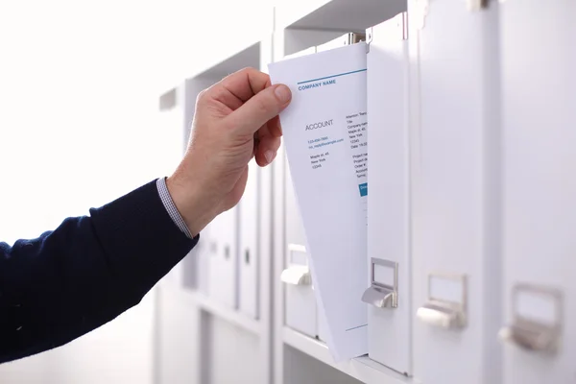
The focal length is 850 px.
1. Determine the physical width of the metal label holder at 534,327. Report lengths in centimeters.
4.9 cm
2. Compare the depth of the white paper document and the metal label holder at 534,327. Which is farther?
the white paper document
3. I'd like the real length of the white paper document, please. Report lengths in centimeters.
29.2 cm
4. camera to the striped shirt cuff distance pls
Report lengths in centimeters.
87.1 cm
